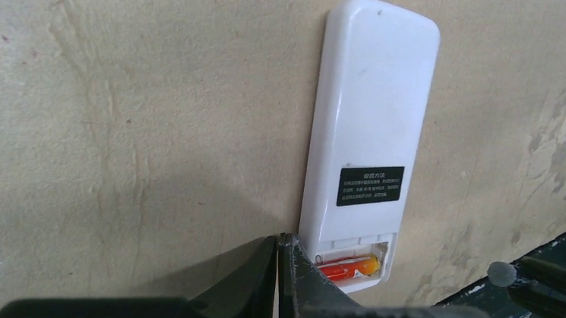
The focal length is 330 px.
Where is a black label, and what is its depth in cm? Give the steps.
Position in the image: (371, 184)
Edge pixels: (369, 168), (370, 203)
Span in pixels = √((370 - 369)² + (203 - 168)²) = 35 px
Real span ≈ 1.6 cm
Depth = focal length × real span / span in pixels = 330 × 1.6 / 35 = 15.1 cm
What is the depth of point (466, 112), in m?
0.192
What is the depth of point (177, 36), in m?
0.109
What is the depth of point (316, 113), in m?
0.138
